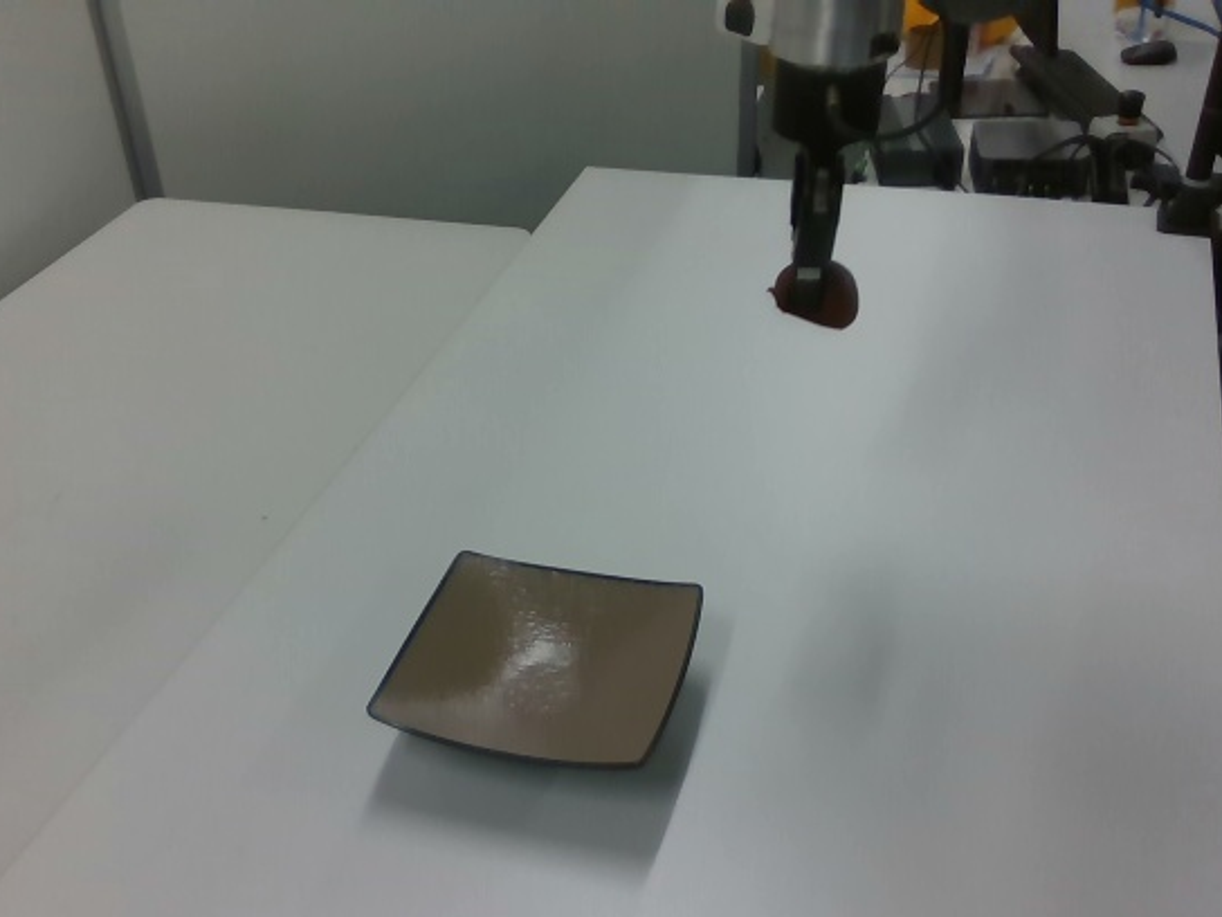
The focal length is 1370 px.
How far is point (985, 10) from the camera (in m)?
0.785
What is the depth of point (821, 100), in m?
0.920
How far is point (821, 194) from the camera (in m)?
0.943
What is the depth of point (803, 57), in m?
0.904
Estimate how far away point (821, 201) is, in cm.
94.0
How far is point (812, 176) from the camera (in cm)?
94.8
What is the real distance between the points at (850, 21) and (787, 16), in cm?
4.2
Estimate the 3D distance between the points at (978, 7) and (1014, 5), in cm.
2.0
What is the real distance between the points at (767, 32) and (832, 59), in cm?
5.4
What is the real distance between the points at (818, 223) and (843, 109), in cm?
7.6
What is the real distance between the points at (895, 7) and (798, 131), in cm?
9.7
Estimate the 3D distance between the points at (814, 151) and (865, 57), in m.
0.070
